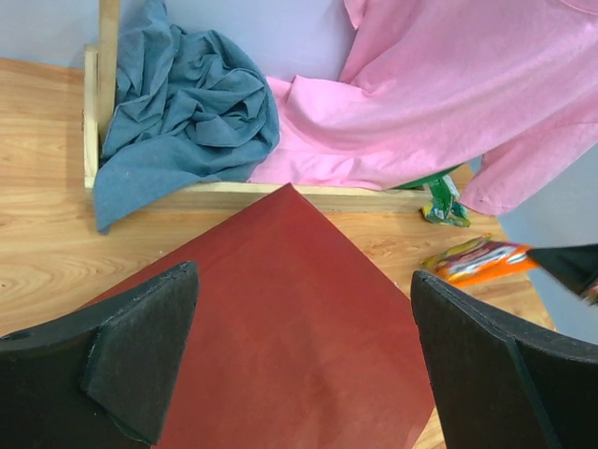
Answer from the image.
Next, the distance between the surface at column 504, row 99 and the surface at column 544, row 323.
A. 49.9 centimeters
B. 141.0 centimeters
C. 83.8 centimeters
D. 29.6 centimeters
A
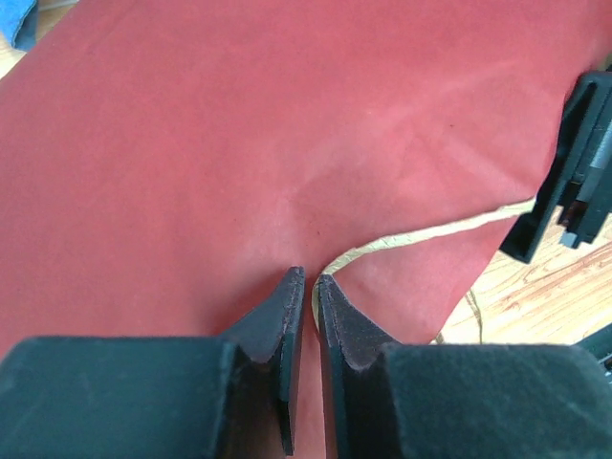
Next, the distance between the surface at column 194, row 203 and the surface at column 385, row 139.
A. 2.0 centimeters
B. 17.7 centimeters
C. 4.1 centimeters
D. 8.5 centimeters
D
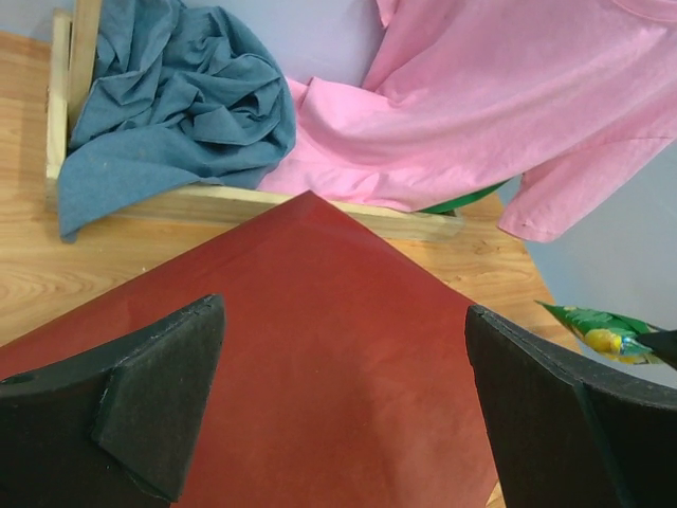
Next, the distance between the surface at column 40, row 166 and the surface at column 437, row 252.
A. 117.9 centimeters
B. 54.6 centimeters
B
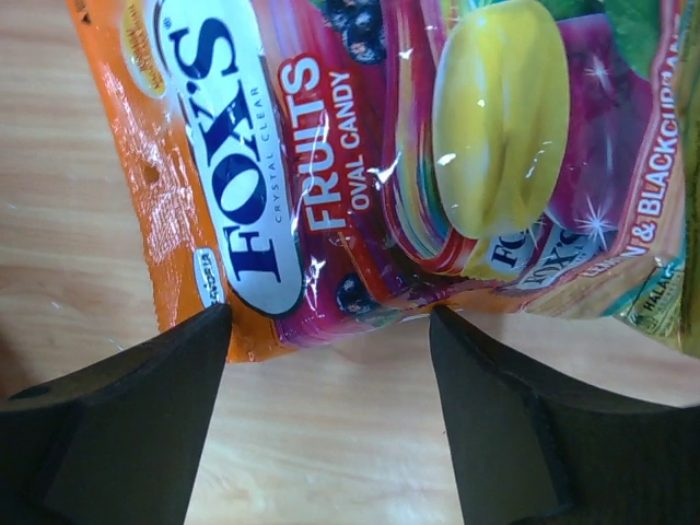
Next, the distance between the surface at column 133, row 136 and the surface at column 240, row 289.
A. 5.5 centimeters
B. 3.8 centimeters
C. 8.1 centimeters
A
